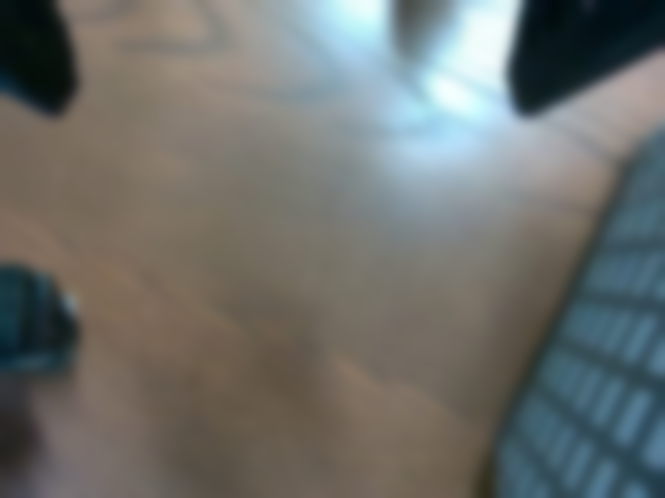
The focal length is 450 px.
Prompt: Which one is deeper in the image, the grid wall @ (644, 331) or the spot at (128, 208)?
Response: The spot at (128, 208) lies farther out.

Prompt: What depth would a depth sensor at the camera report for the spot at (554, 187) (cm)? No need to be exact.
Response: Close to 39 centimeters.

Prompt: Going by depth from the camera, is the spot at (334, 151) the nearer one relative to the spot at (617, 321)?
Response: No

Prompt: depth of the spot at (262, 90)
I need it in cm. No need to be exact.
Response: About 39 centimeters.

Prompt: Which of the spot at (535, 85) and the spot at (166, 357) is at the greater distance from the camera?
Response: the spot at (166, 357)

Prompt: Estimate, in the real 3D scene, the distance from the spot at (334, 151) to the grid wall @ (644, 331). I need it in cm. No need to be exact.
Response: About 25 centimeters, straight-line.

